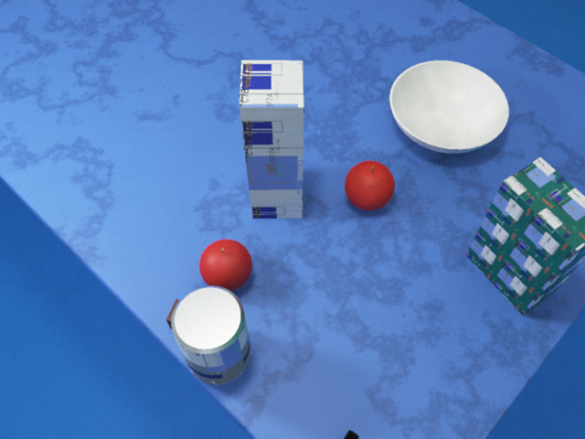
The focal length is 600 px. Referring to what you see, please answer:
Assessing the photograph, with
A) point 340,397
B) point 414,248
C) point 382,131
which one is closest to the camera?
point 340,397

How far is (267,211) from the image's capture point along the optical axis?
2.567 feet

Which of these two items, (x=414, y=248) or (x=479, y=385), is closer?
(x=479, y=385)

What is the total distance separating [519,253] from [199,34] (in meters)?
0.62

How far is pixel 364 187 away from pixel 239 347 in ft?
0.87

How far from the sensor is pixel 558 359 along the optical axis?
1486 mm

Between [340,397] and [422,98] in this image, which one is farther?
[422,98]

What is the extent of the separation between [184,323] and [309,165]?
0.33m

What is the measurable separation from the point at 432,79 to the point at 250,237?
0.38 metres

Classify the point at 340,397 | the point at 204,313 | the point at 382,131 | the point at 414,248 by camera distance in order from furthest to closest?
1. the point at 382,131
2. the point at 414,248
3. the point at 340,397
4. the point at 204,313

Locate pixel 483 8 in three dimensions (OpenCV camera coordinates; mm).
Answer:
(714, -790, 2202)

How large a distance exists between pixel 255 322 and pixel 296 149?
0.21 m

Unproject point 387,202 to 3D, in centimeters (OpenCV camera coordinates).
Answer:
(12.4, -2.2, 77.7)

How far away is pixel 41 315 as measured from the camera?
5.131 ft

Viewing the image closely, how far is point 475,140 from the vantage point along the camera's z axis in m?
0.85

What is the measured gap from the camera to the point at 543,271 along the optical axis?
2.104 ft

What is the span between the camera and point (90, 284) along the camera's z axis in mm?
1608

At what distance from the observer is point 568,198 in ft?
2.01

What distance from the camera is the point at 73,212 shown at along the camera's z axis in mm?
804

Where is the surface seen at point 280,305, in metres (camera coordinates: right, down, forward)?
(-0.015, 0.105, 0.731)

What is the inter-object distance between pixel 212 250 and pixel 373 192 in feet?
0.71

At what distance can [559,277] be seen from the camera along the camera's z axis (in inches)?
25.80
